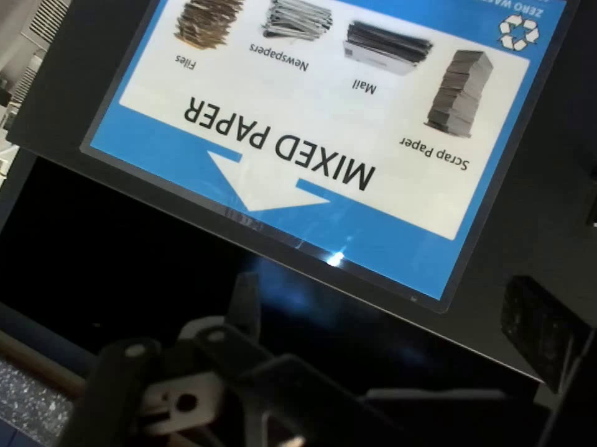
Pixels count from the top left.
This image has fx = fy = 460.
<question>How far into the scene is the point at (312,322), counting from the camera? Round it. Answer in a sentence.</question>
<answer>From the lens, the point at (312,322) is about 13 inches away.</answer>
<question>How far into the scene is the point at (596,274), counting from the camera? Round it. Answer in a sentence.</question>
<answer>From the lens, the point at (596,274) is about 11 inches away.</answer>
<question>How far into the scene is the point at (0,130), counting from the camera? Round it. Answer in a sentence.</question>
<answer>From the lens, the point at (0,130) is about 30 inches away.</answer>
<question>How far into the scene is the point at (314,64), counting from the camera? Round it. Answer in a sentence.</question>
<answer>From the lens, the point at (314,64) is about 13 inches away.</answer>
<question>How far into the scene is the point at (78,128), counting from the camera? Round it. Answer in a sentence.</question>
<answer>From the lens, the point at (78,128) is about 14 inches away.</answer>
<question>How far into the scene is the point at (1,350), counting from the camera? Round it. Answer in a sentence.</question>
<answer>From the lens, the point at (1,350) is about 13 inches away.</answer>
